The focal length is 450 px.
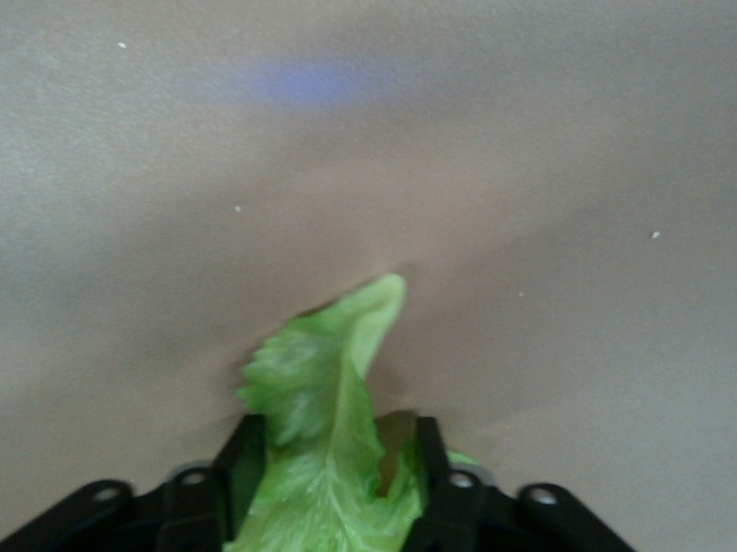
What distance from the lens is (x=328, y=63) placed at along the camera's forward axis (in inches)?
4.50

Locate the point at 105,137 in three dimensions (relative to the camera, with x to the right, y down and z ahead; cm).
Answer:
(-7.0, -3.7, 11.6)

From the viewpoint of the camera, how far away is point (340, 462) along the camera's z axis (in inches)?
5.56

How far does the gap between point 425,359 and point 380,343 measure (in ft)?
0.056

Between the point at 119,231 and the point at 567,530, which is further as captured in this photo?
the point at 119,231

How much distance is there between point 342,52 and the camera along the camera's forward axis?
4.47 inches

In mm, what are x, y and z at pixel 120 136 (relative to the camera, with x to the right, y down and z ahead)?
(-66, -37, 117)

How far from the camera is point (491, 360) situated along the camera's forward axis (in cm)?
15.3

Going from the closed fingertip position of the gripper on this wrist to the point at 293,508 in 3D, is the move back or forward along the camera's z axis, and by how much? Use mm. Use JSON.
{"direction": "back", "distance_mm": 20}

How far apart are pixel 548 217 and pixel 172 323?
0.121 m

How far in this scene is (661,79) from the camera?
0.403 feet

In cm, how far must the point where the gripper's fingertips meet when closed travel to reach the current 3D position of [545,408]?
7.6

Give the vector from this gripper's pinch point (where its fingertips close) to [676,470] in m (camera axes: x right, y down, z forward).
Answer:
(0.138, 0.021, 0.020)

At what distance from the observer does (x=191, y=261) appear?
13.1cm

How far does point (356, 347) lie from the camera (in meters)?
0.137

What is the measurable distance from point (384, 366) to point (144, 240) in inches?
3.29

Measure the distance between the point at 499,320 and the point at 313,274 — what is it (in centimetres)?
6.3

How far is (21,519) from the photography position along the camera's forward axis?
16.3cm

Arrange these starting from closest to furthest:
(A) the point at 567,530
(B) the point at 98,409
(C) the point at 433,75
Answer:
(A) the point at 567,530 → (C) the point at 433,75 → (B) the point at 98,409

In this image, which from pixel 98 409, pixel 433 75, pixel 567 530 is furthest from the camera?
pixel 98 409

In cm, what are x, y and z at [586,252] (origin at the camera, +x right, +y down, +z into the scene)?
(6.8, -0.8, 14.1)

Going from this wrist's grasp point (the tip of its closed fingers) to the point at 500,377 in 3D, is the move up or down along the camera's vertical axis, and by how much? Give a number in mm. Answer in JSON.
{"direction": "up", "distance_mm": 24}

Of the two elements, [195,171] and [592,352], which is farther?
[592,352]

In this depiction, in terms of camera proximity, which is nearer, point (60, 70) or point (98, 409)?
point (60, 70)

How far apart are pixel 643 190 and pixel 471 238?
0.179 feet

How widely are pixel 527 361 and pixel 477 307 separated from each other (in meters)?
0.030

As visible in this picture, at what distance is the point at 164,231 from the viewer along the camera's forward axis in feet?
0.417
